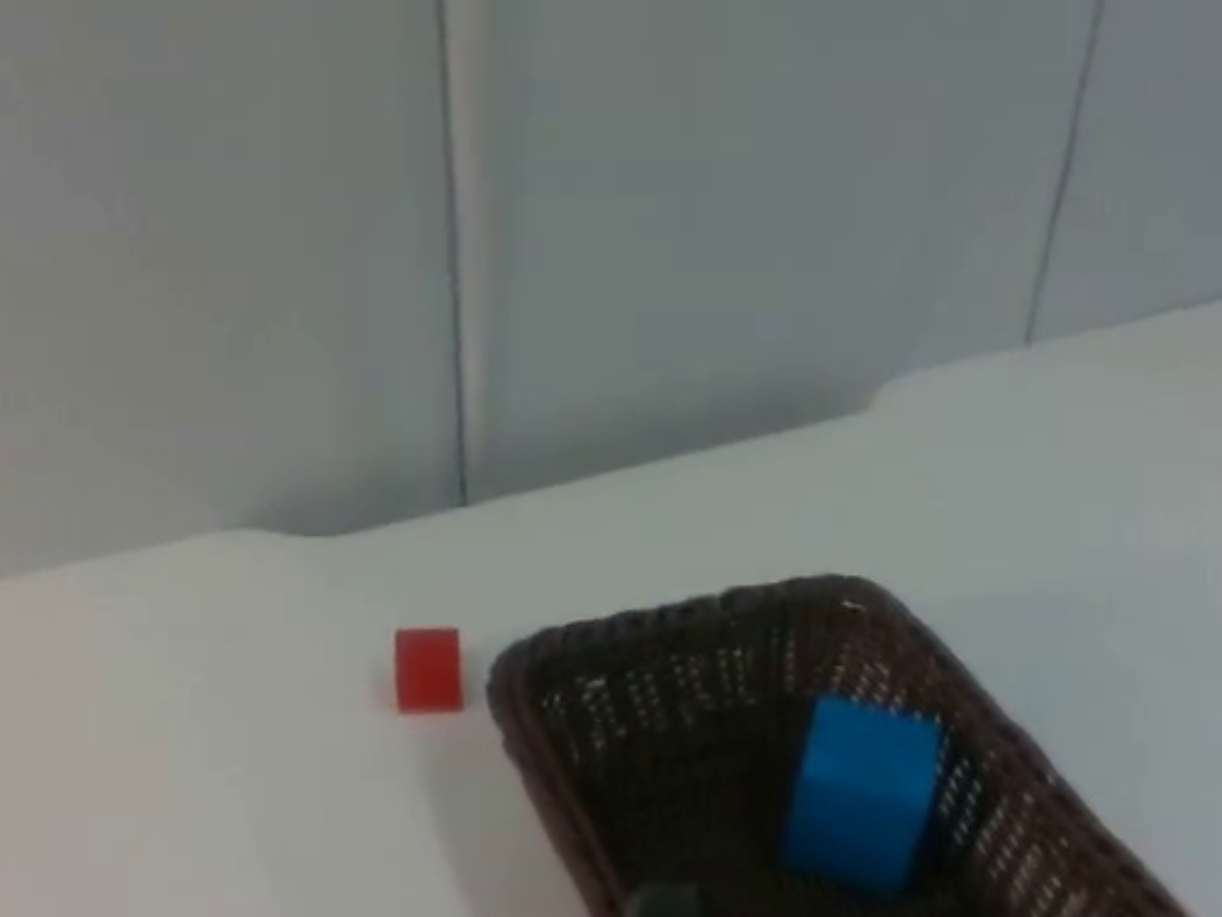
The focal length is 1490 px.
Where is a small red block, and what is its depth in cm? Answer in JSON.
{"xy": [428, 649], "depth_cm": 67.2}
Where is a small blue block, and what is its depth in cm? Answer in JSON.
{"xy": [871, 759], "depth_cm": 57.2}
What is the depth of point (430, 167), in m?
0.725
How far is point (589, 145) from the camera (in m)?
0.757
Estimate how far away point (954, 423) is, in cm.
91.1
